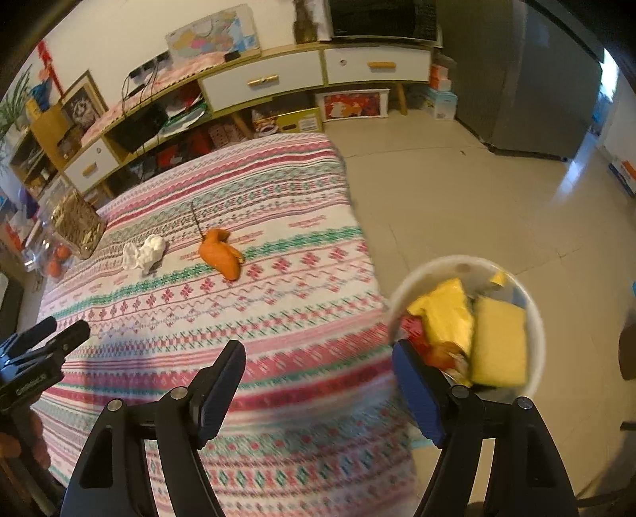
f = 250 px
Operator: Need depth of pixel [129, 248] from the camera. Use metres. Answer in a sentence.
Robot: The depth of pixel [129, 248] is 0.230 m.
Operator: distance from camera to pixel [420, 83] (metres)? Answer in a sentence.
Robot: Along the camera's viewing axis, pixel [420, 83] is 0.844 m out.
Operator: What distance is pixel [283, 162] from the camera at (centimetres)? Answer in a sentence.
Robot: Relative to the camera, pixel [283, 162] sits at a depth of 31.9 cm.
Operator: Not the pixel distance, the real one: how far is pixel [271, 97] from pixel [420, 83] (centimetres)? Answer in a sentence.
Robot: Pixel [420, 83] lies at a distance from pixel [271, 97] of about 73.8 cm.
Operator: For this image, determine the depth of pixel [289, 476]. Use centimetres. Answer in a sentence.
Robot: From the lens, pixel [289, 476] is about 14.4 cm away.
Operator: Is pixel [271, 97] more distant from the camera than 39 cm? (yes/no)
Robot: yes
